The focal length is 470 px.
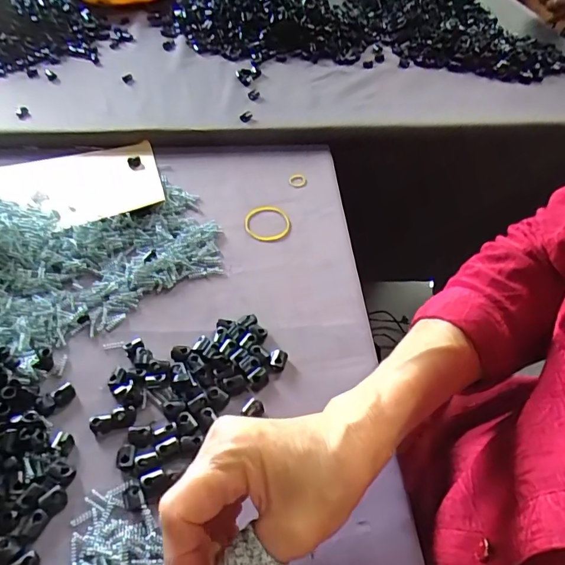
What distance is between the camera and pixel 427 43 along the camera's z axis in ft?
2.329

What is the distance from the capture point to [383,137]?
575 millimetres

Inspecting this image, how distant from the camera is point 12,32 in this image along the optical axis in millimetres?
707

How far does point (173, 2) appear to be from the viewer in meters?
0.833

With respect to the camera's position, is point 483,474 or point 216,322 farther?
point 216,322

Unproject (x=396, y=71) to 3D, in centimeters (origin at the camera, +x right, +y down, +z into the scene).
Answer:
(16.9, -31.2, 69.4)

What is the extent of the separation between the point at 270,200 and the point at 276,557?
0.354 meters

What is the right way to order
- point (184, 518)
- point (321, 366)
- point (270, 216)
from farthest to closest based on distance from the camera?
point (270, 216) → point (321, 366) → point (184, 518)

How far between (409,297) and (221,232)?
60.0 cm

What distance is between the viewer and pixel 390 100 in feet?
2.082

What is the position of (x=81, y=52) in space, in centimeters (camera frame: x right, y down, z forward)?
(-31.4, -36.0, 73.2)

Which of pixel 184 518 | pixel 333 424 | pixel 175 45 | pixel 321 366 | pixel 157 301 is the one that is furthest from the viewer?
pixel 175 45

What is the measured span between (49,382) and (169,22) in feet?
2.242

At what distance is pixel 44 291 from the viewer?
1.301 feet

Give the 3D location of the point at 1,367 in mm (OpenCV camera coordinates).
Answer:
(-200, 61, 334)

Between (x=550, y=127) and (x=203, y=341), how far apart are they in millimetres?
580

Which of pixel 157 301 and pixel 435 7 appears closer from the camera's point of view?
pixel 157 301

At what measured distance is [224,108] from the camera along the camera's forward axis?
0.644 metres

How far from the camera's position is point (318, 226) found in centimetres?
46.6

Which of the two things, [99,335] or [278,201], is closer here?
[99,335]

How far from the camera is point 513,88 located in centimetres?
65.2

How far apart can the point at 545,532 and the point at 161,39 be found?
0.816m

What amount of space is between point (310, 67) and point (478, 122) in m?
0.251
